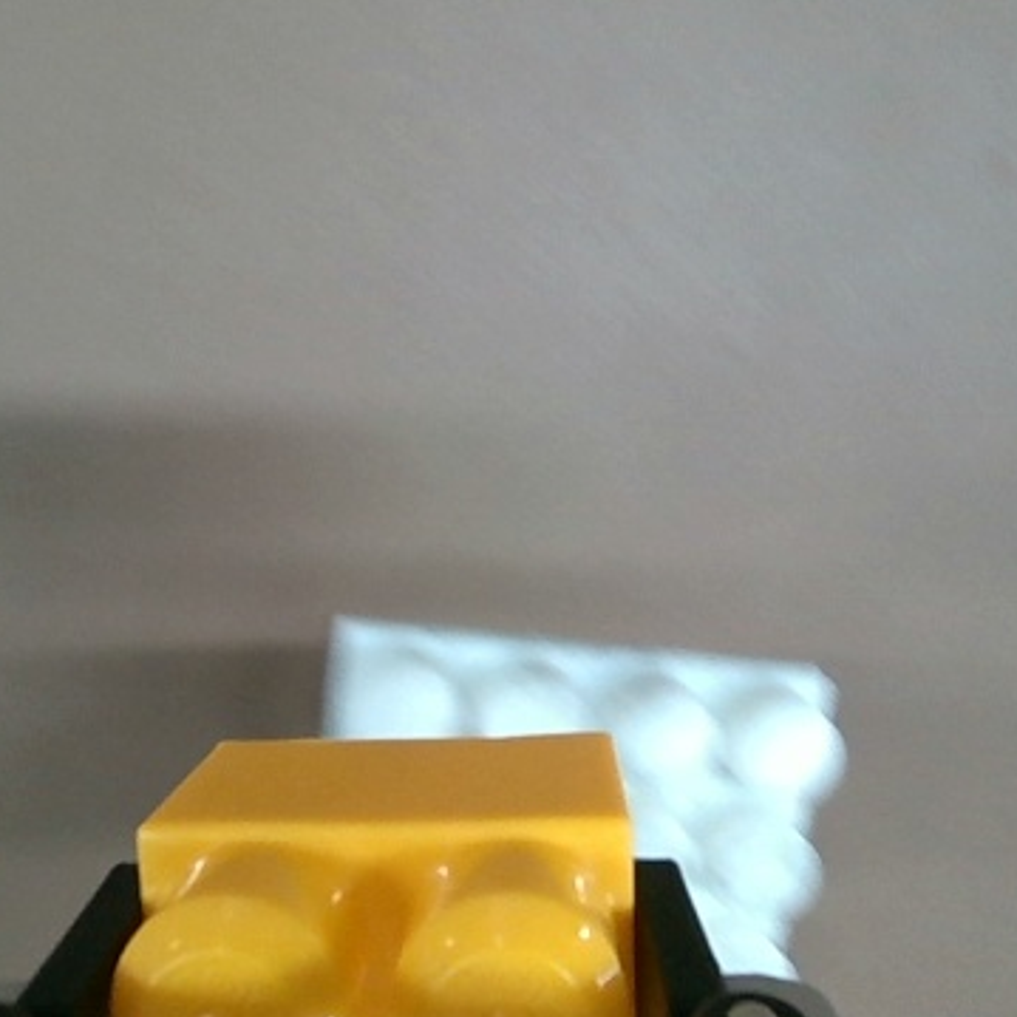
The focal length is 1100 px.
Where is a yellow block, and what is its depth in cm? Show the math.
Position in the image: (417, 902)
Edge pixels: (143, 927), (630, 927)
Size in the image = 630 − 143 = 487 px
Real size ≈ 5.8 cm
Distance = focal length × real size / size in the image = 1100 × 5.8 / 487 = 13.1 cm
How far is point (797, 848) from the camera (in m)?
0.273
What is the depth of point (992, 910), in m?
0.310
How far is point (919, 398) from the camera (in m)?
0.284
